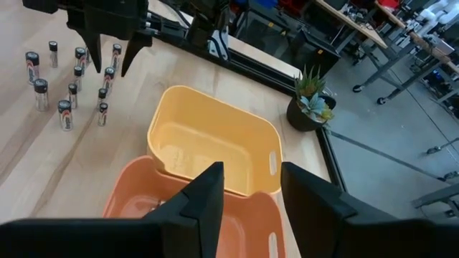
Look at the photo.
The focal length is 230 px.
- The yellow tray @ (204, 132) is the target. Does the orange tray @ (145, 187) need to go farther from the camera or closer to it to reach it? Answer with one word.
= farther
- Would a person carrying the copper-topped dark cylindrical battery @ (53, 44) over to the orange tray @ (145, 187) have to move it toward the right or the left side of the photo?
= right
- Without moving the gripper, would the yellow tray @ (204, 132) need to be moved left to get in line with it?
= No
- Starting at the orange tray @ (145, 187) in the picture, would you move down or up to reach the copper-topped dark cylindrical battery @ (53, 44)?
= up
- In the displayed image, does the yellow tray @ (204, 132) lie down or up relative to the copper-topped dark cylindrical battery @ (53, 44)?
= down
